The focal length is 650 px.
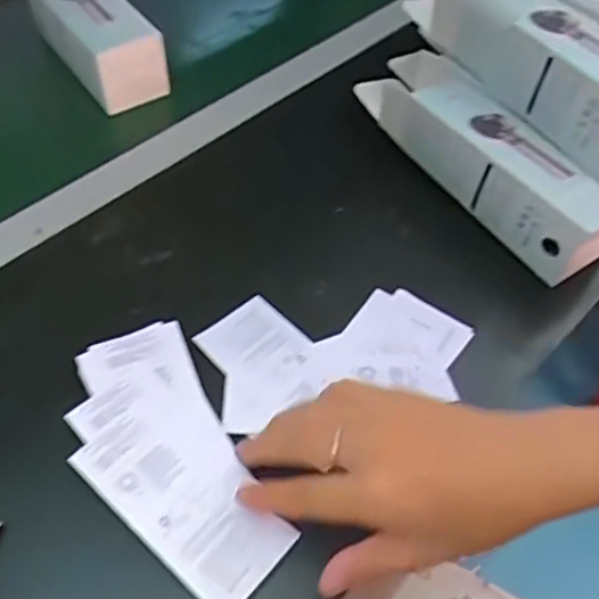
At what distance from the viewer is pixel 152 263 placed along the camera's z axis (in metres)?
0.453

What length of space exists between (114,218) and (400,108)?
225 millimetres

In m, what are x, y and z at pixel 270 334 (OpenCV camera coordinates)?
(-0.019, 0.022, 0.414)

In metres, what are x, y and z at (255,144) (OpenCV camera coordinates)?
(-0.033, -0.115, 0.481)

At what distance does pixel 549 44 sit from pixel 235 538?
1.167 ft

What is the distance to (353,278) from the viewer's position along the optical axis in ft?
1.632

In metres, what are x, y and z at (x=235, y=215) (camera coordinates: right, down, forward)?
(-0.050, -0.064, 0.499)

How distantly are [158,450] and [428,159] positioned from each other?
0.294 meters

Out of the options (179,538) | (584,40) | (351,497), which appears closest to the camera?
(351,497)

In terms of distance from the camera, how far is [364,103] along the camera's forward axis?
0.541 meters

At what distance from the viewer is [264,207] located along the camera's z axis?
49.7cm

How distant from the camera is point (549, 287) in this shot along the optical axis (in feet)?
1.534

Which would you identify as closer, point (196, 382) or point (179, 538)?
point (179, 538)

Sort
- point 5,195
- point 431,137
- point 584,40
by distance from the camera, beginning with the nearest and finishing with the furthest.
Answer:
point 584,40, point 431,137, point 5,195

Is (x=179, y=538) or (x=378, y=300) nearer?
(x=179, y=538)

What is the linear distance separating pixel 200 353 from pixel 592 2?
1.184 ft

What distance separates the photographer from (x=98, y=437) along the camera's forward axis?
0.361 m

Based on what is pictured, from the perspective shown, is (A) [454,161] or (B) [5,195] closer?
(A) [454,161]

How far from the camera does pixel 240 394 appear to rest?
0.391 metres

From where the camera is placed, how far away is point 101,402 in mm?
373

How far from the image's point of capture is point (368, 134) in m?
0.526

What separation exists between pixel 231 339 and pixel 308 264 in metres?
0.116

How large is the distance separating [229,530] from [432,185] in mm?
301
